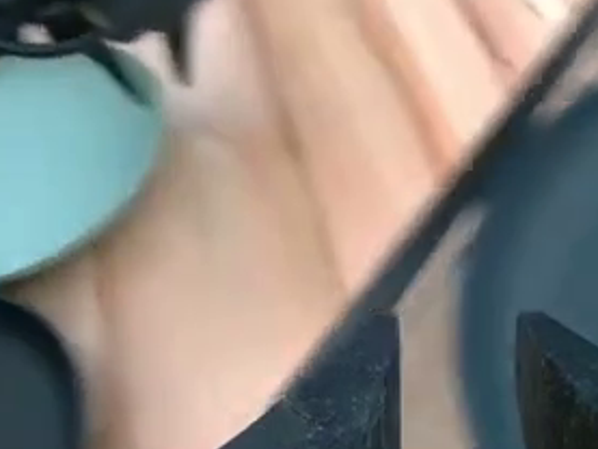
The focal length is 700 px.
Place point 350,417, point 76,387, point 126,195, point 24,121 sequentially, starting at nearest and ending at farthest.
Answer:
point 350,417 < point 76,387 < point 126,195 < point 24,121

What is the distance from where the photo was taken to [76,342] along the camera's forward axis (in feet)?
1.334

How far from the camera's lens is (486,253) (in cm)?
18.1

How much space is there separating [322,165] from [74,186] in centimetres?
15.6

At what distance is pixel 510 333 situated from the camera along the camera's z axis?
17.2 cm

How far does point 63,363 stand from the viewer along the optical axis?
382 millimetres

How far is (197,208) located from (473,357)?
0.291m

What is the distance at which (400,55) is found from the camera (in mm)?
471

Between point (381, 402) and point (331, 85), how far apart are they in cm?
41.0

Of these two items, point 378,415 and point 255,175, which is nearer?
point 378,415

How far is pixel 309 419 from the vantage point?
2.77 inches

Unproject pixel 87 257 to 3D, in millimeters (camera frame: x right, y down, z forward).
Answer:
(-122, 20, 437)

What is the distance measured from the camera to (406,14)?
492mm

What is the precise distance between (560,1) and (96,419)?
393mm

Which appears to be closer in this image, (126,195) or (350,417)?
(350,417)

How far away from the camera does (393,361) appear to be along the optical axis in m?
0.086

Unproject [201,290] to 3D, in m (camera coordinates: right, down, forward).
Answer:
(-0.052, 0.037, 0.405)

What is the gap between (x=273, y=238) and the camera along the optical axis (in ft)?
1.349

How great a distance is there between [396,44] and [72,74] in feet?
0.747

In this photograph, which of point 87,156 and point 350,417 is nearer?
point 350,417

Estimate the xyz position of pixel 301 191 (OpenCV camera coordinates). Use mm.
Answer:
(3, -20, 425)

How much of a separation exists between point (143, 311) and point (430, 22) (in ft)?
0.885

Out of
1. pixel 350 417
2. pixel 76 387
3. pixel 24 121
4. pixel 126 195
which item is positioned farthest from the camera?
pixel 24 121
